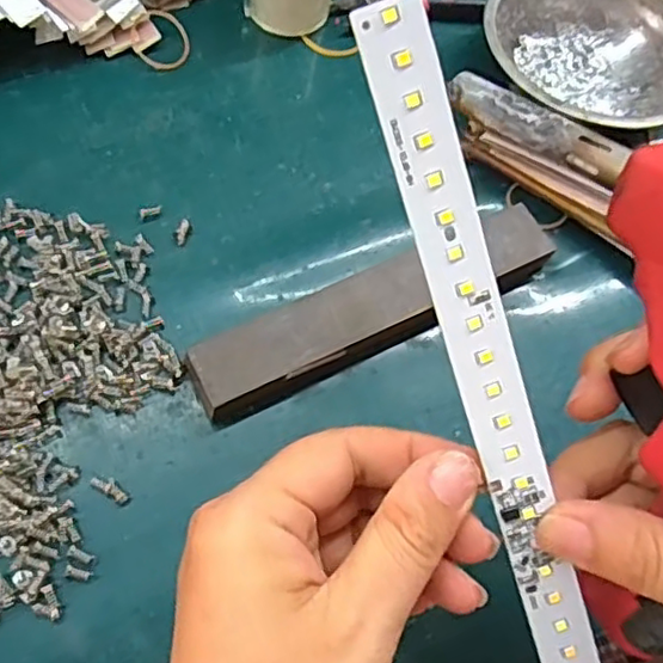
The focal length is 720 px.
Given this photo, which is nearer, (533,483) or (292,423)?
(533,483)

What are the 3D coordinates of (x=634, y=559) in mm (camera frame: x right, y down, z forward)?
(80, 60, 197)

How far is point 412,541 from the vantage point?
0.190m

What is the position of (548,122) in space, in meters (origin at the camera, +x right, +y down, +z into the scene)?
(0.069, -0.067, 0.233)

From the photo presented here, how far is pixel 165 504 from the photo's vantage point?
1.035 ft

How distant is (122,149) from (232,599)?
27.9 cm

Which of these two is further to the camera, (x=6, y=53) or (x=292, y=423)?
(x=6, y=53)

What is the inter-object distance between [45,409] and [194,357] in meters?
0.070

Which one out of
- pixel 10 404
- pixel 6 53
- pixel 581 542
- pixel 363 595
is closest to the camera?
pixel 363 595

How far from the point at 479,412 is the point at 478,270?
40mm

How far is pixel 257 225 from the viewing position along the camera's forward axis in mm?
376

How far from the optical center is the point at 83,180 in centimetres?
37.0

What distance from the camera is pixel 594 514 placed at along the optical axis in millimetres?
204

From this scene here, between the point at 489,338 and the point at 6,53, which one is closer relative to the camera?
the point at 489,338

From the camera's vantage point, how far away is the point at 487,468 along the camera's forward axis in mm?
207

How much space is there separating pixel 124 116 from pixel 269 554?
0.291m

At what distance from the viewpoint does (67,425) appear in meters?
0.320

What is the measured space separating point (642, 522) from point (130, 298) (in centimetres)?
24.3

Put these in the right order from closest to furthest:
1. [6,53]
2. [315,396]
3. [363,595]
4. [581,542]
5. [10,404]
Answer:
[363,595] < [581,542] < [10,404] < [315,396] < [6,53]

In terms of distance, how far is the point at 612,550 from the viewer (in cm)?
20.0

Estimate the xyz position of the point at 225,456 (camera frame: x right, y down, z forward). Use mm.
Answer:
(-49, 57, 326)

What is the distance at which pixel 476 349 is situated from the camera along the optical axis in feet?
0.643

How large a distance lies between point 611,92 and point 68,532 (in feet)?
1.268
